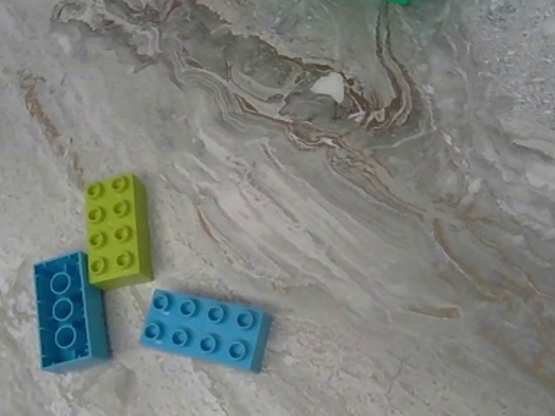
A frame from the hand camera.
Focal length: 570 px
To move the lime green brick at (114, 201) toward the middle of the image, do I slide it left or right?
right
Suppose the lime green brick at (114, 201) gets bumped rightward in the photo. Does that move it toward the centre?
yes
